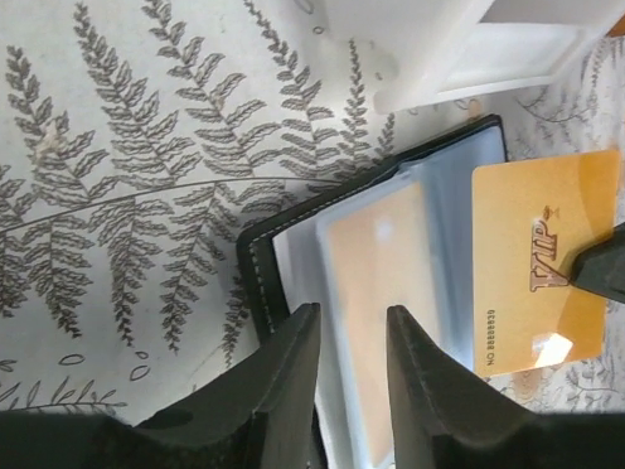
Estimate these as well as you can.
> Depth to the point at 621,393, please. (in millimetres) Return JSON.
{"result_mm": 415}
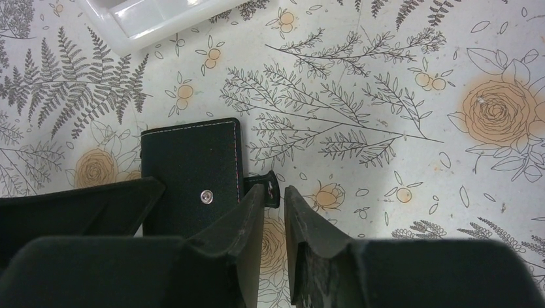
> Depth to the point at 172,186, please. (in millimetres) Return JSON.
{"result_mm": 196}
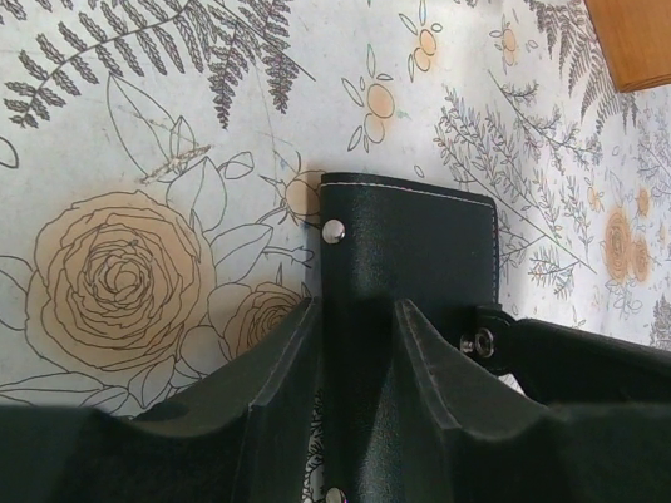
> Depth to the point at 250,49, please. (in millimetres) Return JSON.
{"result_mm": 140}
